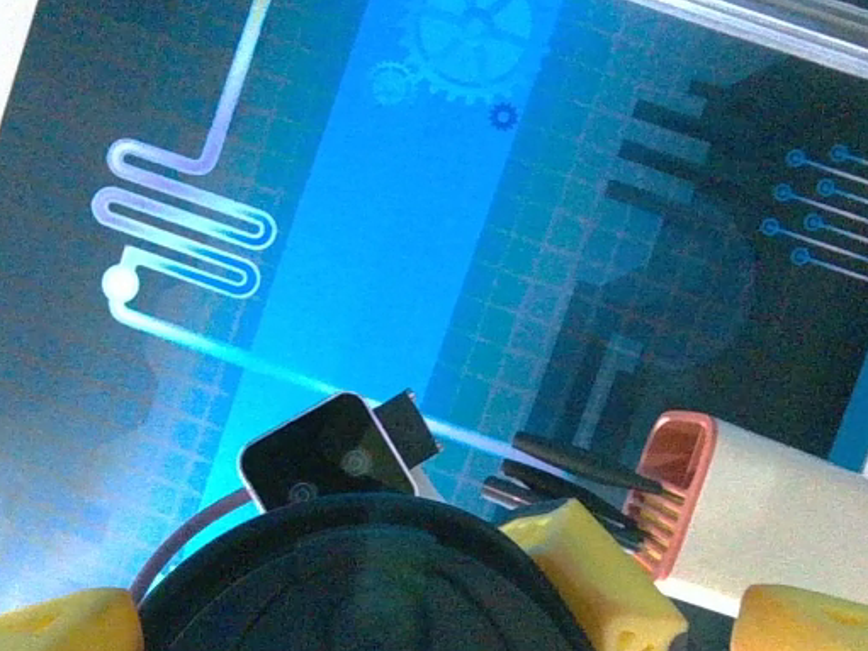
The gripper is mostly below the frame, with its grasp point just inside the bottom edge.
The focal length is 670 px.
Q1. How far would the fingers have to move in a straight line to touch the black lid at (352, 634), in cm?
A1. 1.6 centimeters

